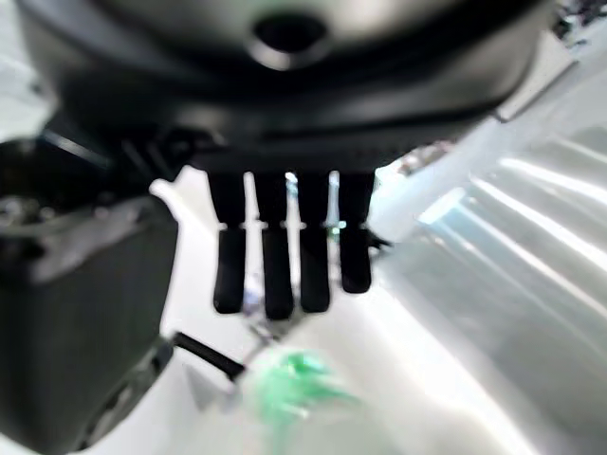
(1) From where this photo was taken, how far away is the spot at [10, 439], in mm?
Solution: 69 millimeters.
(2) Work out how far the spot at [130, 347] is from the camera's viewpoint. Use mm.
Solution: 86 millimeters.
(3) How far off is the spot at [456, 397] from whoever took this picture, in mm?
Solution: 148 millimeters.
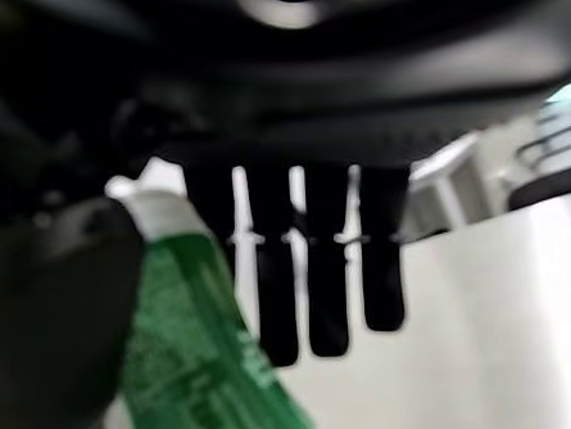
(4) From where this photo was taken, how far away is the spot at [191, 305], in mm?
Solution: 84 millimeters.
(5) Work out how far the spot at [112, 117] is from the camera's viewpoint. Use mm.
Solution: 66 millimeters.
(6) How far off is the spot at [366, 148] from whoever took this picture, in mm?
Solution: 71 millimeters.
